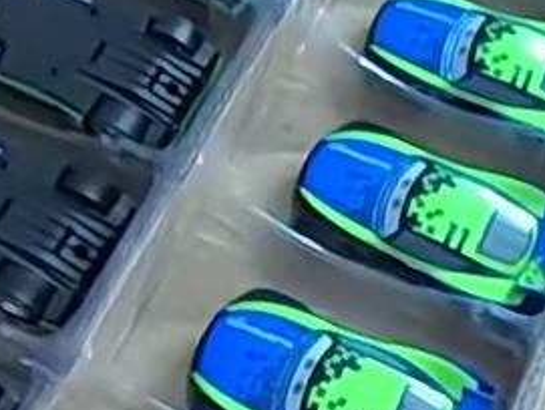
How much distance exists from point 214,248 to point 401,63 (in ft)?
0.359

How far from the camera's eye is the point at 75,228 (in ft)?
1.487

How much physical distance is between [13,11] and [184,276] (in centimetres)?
13.1

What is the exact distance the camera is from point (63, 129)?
472mm

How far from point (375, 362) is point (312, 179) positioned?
8.0cm

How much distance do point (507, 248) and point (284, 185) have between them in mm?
96

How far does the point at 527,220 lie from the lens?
0.463 m

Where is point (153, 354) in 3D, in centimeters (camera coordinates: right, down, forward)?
(-4.5, 5.7, 46.2)

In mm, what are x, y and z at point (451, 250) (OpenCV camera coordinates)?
(68, 17, 452)

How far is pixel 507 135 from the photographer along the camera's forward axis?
47.2 cm

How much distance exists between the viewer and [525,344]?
0.422 metres

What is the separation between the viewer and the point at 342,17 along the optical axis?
525mm

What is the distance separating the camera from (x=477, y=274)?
45.0 cm

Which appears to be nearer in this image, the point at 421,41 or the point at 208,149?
the point at 208,149

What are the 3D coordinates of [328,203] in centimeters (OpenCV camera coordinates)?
(2.2, 0.0, 46.6)

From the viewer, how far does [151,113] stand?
0.476m

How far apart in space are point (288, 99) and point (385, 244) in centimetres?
8.9

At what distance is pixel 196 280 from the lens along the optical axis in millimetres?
471

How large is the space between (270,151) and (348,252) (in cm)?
6.4
